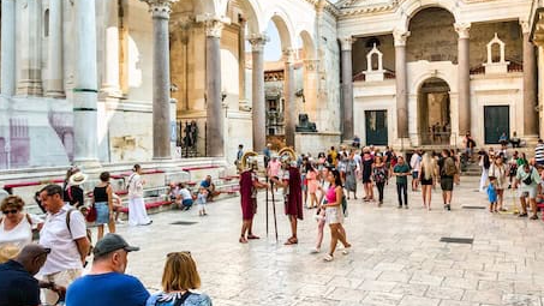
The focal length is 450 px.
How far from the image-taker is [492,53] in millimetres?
29346

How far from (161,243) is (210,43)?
475 inches

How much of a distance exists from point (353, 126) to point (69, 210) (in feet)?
88.8

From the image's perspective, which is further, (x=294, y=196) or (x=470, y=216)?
(x=470, y=216)

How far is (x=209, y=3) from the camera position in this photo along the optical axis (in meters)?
19.4

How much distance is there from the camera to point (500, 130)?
26617 millimetres

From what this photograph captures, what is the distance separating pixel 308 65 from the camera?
28.5m

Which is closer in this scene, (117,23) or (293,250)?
(293,250)

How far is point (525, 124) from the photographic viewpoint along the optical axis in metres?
25.0

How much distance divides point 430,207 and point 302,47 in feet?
55.8

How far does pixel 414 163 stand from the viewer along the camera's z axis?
52.8 ft

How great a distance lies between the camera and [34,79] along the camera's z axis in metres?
18.7

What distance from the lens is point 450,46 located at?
1225 inches

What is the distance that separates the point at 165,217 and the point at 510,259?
9199 mm

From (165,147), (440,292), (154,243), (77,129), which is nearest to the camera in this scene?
(440,292)

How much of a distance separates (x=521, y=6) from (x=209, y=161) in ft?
67.6

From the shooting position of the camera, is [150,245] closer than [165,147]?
Yes

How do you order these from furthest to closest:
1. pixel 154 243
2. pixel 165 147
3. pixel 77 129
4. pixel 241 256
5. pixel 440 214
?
1. pixel 165 147
2. pixel 77 129
3. pixel 440 214
4. pixel 154 243
5. pixel 241 256

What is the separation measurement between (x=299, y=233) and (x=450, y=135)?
21042 millimetres

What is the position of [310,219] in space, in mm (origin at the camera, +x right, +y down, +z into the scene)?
(1071, 1775, 11954)

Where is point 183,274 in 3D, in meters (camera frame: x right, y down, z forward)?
(-0.55, 0.77, 2.94)

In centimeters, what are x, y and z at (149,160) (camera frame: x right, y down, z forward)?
(-465, 29, 1828)

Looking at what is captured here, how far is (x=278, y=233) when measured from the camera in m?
10.1
